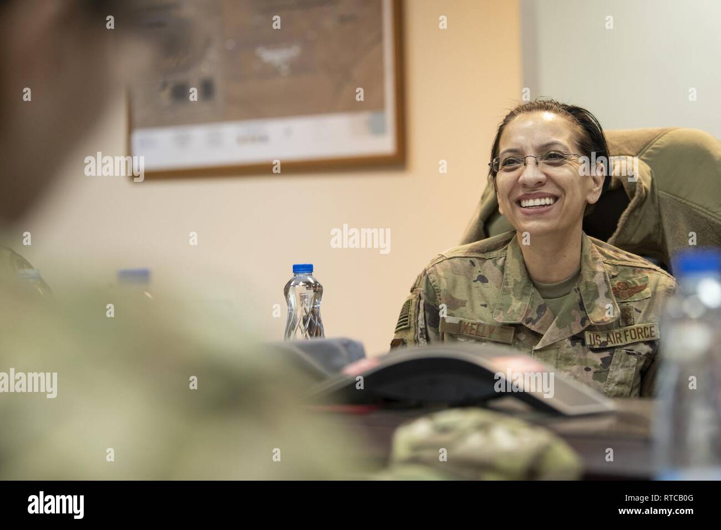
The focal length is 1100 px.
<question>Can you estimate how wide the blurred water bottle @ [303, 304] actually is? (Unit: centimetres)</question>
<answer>Just about 5.3 centimetres.</answer>
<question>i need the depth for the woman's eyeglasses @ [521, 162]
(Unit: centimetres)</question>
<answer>168.0 centimetres from the camera.</answer>
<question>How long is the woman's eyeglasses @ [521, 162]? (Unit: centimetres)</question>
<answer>14.1 centimetres.</answer>
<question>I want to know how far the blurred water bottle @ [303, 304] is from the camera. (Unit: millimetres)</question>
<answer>About 1905 millimetres from the camera.</answer>
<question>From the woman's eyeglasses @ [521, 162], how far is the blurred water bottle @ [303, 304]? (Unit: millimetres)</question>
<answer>Estimated: 469 millimetres.</answer>
